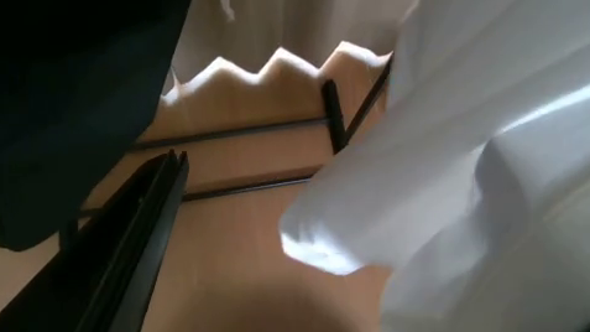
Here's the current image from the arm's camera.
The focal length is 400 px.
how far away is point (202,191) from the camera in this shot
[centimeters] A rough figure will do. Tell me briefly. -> In camera coordinates, point (202,191) has a depth of 116 cm.
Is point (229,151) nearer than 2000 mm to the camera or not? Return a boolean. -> True
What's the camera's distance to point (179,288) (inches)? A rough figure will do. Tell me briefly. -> Looking through the camera, point (179,288) is about 42 in away.
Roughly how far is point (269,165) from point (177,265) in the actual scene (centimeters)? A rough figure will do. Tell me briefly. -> As the crow flies, point (269,165) to point (177,265) is 38 cm.
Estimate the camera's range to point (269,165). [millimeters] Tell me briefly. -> The camera is separated from point (269,165) by 1200 mm.
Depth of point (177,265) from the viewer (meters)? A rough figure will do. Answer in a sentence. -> Seen from the camera, point (177,265) lies at a depth of 1.09 m.
